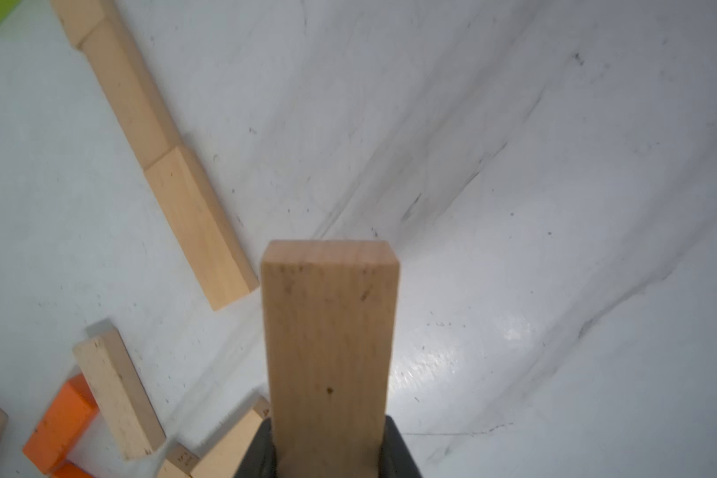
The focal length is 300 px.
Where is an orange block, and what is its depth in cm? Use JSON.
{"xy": [70, 414], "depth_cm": 22.2}
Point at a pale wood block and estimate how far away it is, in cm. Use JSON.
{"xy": [102, 355], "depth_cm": 20.5}
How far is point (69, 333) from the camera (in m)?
0.227
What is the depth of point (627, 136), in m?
0.137
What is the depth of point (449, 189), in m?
0.156
